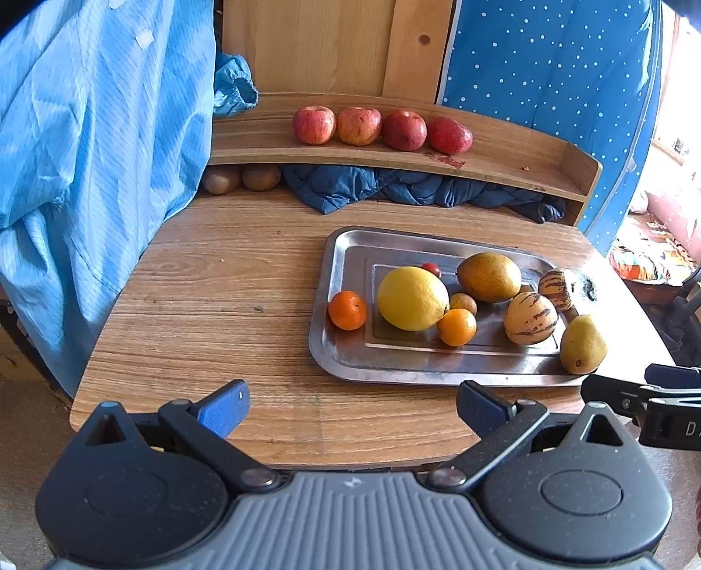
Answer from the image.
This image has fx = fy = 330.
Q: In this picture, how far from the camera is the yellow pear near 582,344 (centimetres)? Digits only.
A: 24.3
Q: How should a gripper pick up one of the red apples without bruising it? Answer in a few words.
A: Gently, around its sides.
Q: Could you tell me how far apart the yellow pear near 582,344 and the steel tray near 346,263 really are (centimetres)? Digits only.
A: 25.7
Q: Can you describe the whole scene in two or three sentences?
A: A wooden table holds a metal tray with assorted fruit, including a large yellow one, small orange ones and a cream-coloured one with dark stripes. Behind it, a row of red apples sits on a curved wooden shelf, with dark blue fabric tucked underneath. Blue fabric hangs on both sides, and black gripper jaws reach in from the bottom of the view.
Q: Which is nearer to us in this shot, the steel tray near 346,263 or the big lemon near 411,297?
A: big lemon
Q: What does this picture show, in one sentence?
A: It shows a robotic gripper in front of a wooden table with fruit on a metal tray and apples on a shelf behind.
